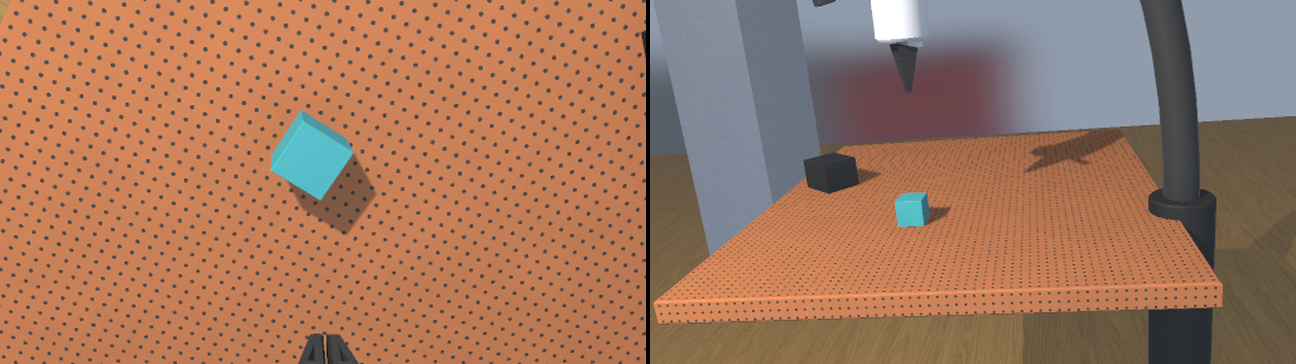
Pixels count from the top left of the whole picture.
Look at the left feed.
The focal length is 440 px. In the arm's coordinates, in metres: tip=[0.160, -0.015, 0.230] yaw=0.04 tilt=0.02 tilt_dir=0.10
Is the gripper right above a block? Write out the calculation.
Block: at (310, 155)
Spot straight below the gripper: (303, 179)
Gap right in the image ≈ 0.005 m
Gap up in the image ≈ 0.016 m
Image right, in the arm's axes = (cos(yaw), sin(yaw)) = (cos(0.04), sin(0.04)) = (0.999, 0.040)
Image up, in the arm's axes = (-sin(yaw), cos(yaw)) = (-0.040, 0.999)
Move = gap right * image right + gap up * image up = 0.005 * (0.999, 0.040) + 0.016 * (-0.040, 0.999) = (0.004, 0.016) m
New position = tip + move = (0.160, -0.015) + (0.004, 0.016) = (0.164, 0.001) m
Length of the move = sqrt(0.004^2 + 0.016^2) = 0.016 m
Lined up (within 0.02 m)? 0.016 < 0.02, so yes
